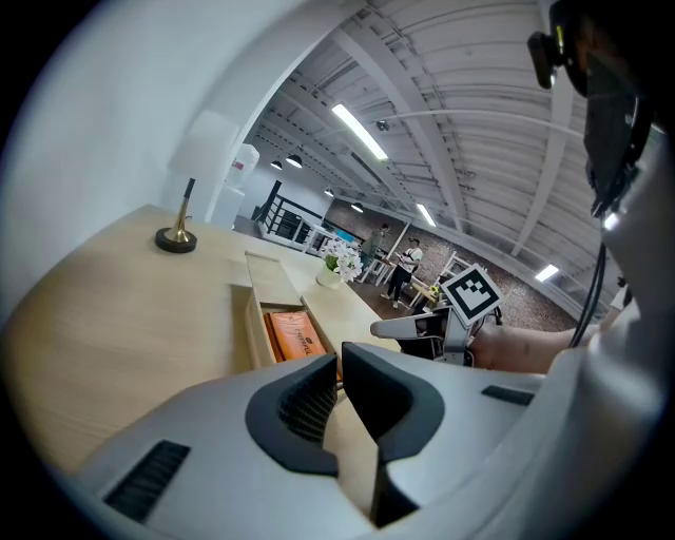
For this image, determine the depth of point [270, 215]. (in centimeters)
349.8 centimeters
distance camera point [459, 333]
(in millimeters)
156 millimeters
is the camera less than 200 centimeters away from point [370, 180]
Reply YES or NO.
NO
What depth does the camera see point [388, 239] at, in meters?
4.562 meters
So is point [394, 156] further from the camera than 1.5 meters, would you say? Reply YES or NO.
YES
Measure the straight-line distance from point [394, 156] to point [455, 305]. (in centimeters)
356.0 centimeters
